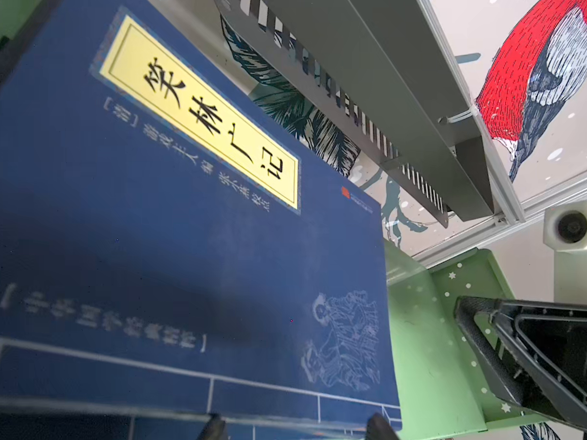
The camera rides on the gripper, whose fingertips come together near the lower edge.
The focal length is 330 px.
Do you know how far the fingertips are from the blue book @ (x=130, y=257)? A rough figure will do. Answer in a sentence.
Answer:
The fingertips are 0.07m from the blue book @ (x=130, y=257).
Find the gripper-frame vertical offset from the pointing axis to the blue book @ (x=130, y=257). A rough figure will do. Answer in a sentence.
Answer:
The up/down move of the end effector in its own frame that lines it up with the blue book @ (x=130, y=257) is 0.04m up.
